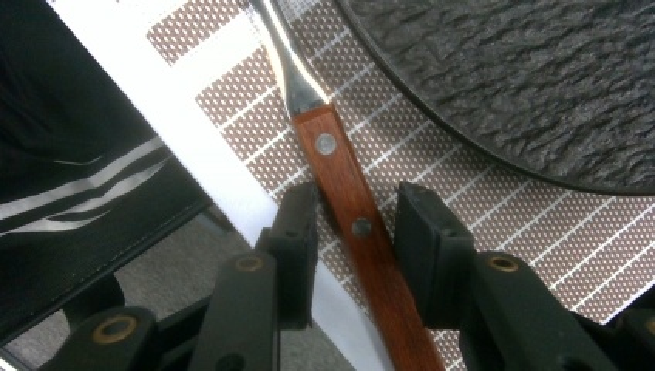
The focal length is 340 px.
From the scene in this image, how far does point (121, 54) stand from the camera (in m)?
0.098

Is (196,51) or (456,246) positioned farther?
(196,51)

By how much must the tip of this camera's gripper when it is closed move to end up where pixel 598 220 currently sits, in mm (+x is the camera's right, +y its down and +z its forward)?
(88, 6, 7)

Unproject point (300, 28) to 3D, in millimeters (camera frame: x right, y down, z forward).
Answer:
(-8, -47, 100)

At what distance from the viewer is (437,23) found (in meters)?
0.087

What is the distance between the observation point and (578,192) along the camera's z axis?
117 millimetres

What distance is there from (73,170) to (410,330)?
0.260m

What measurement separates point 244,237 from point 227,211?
10 millimetres

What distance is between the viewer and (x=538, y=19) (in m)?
0.093

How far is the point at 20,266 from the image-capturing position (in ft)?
0.786

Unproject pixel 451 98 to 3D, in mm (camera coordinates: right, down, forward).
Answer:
(32, -22, 86)

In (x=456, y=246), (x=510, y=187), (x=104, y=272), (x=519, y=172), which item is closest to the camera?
(x=456, y=246)

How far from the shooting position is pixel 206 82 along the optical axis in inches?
3.94

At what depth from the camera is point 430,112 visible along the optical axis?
0.084 m

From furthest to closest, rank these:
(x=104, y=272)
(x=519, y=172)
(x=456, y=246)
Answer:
(x=104, y=272), (x=519, y=172), (x=456, y=246)

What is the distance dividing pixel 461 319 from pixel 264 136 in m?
0.072

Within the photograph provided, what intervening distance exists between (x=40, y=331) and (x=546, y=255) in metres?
0.925

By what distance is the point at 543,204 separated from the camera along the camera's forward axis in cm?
11.6

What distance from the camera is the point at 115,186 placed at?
254mm

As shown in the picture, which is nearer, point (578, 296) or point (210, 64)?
point (210, 64)

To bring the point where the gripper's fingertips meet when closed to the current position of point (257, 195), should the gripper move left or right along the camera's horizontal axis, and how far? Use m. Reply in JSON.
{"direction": "left", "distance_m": 0.031}

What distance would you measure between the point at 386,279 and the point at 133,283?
0.763m

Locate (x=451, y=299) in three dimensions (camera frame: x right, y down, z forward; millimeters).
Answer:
(27, 24, 72)

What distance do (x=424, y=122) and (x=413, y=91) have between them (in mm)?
27

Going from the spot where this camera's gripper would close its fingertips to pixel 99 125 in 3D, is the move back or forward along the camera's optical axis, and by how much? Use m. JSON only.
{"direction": "forward", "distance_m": 0.099}

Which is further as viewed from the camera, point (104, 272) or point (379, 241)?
point (104, 272)

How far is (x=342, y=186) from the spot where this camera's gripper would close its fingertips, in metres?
0.028
